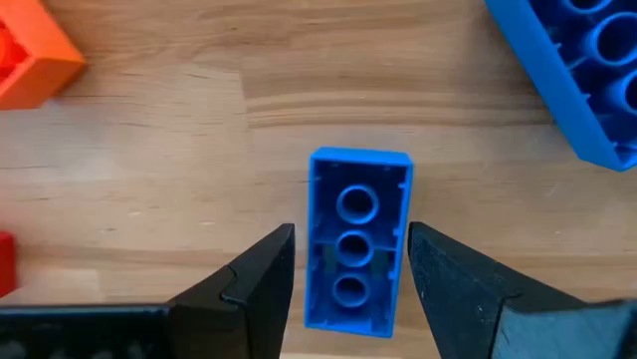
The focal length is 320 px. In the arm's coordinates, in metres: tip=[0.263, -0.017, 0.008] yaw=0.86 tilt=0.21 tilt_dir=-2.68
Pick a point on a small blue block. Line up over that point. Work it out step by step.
Small blue block: pixel (355, 239)
Spot straight below the gripper: (355, 235)
Offset right in the image: about -0.001 m
Offset up in the image: about -0.001 m
Image right, in the arm's axes = (cos(yaw), sin(yaw)) = (cos(0.86), sin(0.86)) = (0.652, 0.758)
Image up, in the arm's axes = (-sin(yaw), cos(yaw)) = (-0.758, 0.652)
Move = offset right * image right + offset up * image up = -0.001 * (0.652, 0.758) + (-0.001) * (-0.758, 0.652) = (0.000, -0.001) m
Target = tip + move = (0.263, -0.017) + (0.000, -0.001) = (0.263, -0.018) m
Distance to move = sqrt(0.000^2 + (-0.001)^2) = 0.001 m
Lined up before moving (within 0.02 m)? 0.001 < 0.02, so yes
